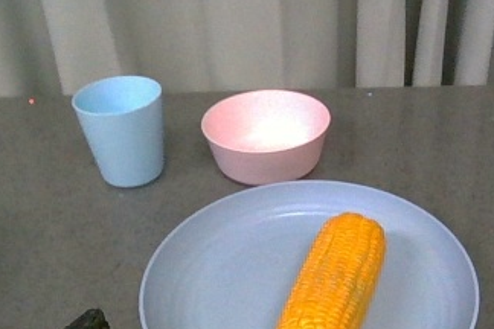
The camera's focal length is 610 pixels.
Prompt: Scanning the photo from the right edge inward, does the corn show up earlier than the cup?
Response: yes

Prompt: If the gripper's lateral error is its position minus the cup's, with leftward positive in the camera view, is that error negative or positive?
Response: negative

Prompt: If the image were displayed upside down on a monitor, which of the corn or the cup would a viewer see further down the screen?
Response: the cup

Prompt: Which side of centre, right or left, is the only one the corn is absent from?
Response: left

